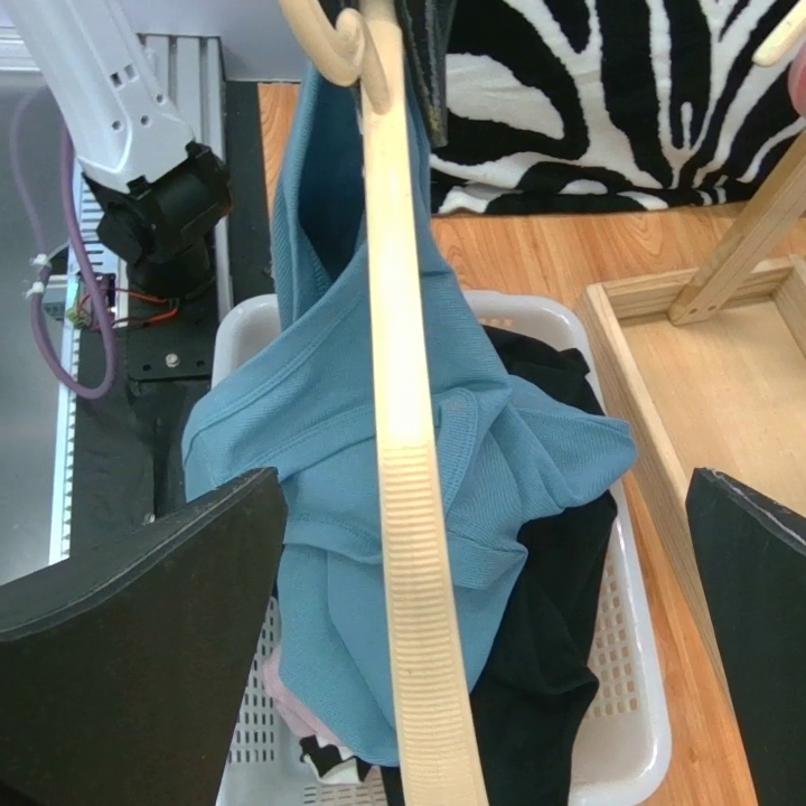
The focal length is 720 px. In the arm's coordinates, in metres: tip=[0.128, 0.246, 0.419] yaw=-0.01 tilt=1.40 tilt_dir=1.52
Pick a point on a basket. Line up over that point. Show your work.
Basket: at (626, 742)
Where the gripper would land: (379, 679)
Error right in the image ≈ 0.153 m
Error up in the image ≈ -0.024 m
Image right, in the arm's axes = (cos(yaw), sin(yaw)) = (cos(-0.01), sin(-0.01)) = (1.000, -0.010)
Image up, in the arm's axes = (-sin(yaw), cos(yaw)) = (0.010, 1.000)
Move = error right × image right + error up × image up = 0.153 × (1.000, -0.010) + (-0.024) × (0.010, 1.000) = (0.153, -0.026) m
New position = tip + move = (0.128, 0.246) + (0.153, -0.026) = (0.281, 0.220) m
Distance to move = √(0.153² + (-0.026)²) = 0.155 m
Already lined up (within 0.02 m)? 0.155 ≥ 0.02, so no
